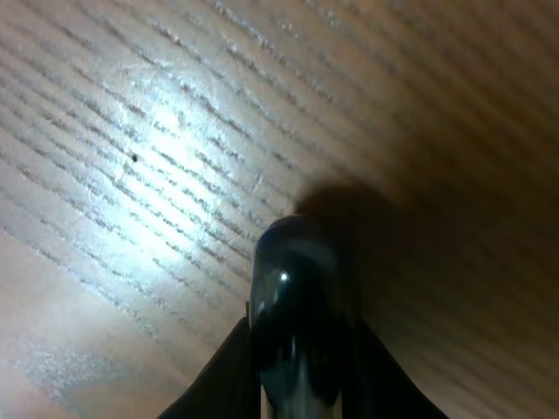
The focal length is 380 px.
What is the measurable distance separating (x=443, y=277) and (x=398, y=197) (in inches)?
0.88

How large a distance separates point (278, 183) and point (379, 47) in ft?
0.110

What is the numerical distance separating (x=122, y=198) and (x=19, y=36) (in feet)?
0.130

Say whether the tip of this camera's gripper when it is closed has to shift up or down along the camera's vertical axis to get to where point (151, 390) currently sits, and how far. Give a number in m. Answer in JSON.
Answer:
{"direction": "down", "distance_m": 0.022}

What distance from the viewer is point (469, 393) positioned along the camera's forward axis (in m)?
0.096

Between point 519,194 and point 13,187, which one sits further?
point 13,187

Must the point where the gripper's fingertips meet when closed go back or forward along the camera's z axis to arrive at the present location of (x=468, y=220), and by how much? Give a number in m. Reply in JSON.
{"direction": "back", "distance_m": 0.017}

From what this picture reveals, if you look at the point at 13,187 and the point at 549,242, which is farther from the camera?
the point at 13,187

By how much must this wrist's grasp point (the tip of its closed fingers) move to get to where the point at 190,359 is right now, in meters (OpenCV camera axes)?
(-0.030, 0.009, 0.016)

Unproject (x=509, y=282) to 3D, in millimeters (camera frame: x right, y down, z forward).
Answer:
(51, 16, 81)

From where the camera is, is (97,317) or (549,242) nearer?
(549,242)

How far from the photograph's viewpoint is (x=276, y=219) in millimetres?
87

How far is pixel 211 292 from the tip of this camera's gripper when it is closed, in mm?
26

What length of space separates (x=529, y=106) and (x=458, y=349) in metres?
0.059

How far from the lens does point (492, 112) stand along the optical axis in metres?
0.068

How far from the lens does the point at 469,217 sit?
0.077m

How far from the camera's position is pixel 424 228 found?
0.080 meters

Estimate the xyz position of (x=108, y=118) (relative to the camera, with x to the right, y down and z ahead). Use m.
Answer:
(-0.038, -0.020, 0.085)

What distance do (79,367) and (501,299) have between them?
0.124 meters

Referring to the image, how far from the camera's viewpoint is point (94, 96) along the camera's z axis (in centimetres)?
8.3

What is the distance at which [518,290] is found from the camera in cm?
8.1

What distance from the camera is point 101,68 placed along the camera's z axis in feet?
0.264

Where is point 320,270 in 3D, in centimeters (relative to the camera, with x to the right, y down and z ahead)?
(0.8, 1.2, 7.4)

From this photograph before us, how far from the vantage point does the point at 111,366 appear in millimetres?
119

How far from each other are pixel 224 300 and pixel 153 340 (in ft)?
0.093
